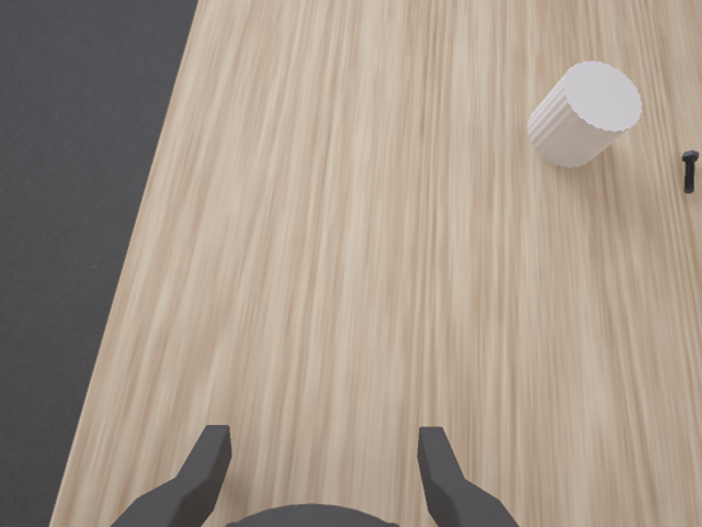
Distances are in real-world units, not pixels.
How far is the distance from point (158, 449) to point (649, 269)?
21.9 centimetres

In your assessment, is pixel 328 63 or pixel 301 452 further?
pixel 328 63

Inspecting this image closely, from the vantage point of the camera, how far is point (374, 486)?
0.155 m

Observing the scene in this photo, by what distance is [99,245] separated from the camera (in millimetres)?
813

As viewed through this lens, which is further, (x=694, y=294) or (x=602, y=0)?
(x=602, y=0)

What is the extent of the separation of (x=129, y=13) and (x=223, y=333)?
3.630 ft

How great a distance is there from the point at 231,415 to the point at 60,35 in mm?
1121

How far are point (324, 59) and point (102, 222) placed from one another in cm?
77.0

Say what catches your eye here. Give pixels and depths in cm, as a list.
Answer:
- cap (584,114): 18.4 cm
- bolt (689,170): 21.6 cm

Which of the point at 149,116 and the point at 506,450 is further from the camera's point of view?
the point at 149,116

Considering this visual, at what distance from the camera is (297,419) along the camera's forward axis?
15.8 centimetres

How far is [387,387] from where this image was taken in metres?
0.167

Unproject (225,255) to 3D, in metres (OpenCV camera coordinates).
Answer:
(-0.050, -0.003, 0.173)

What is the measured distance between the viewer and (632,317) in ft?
0.627

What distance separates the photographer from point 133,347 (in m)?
0.158

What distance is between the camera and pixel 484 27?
0.232 metres

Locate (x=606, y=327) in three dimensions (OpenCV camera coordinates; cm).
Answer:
(11.0, 2.8, 18.8)

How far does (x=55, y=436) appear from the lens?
0.708 meters
